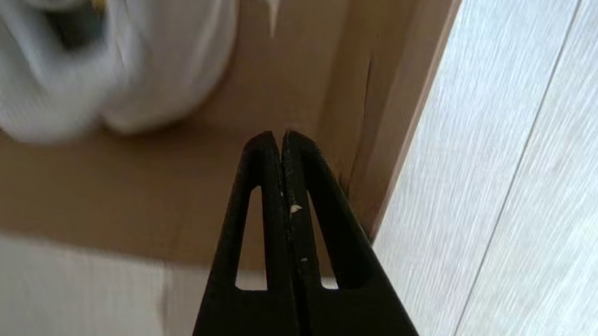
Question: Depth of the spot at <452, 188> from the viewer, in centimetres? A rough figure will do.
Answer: Approximately 29 centimetres.

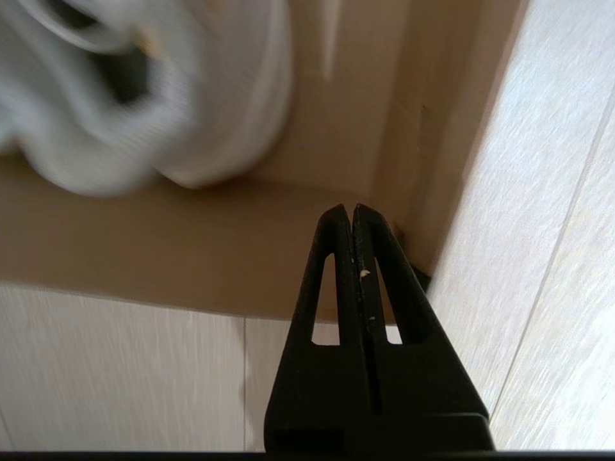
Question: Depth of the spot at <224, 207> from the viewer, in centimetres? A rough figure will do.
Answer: Approximately 22 centimetres.

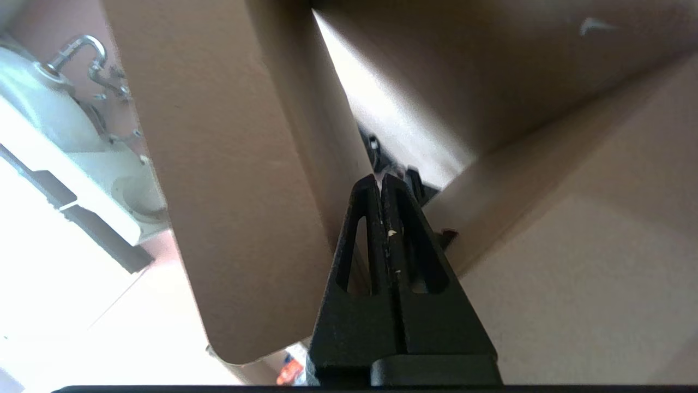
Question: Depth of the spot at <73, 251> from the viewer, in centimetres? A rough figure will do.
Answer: Approximately 156 centimetres.

